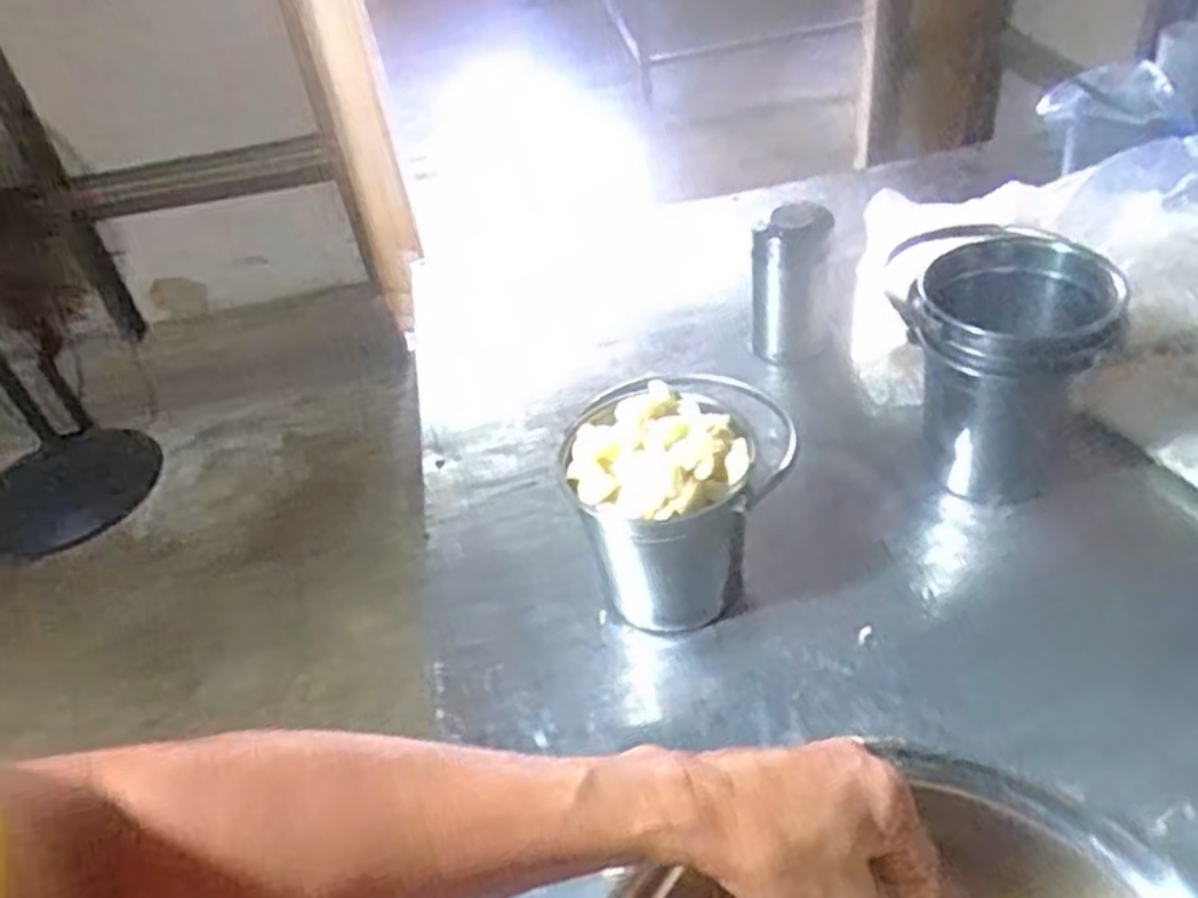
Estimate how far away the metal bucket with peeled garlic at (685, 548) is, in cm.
68.6
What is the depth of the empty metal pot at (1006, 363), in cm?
72.7
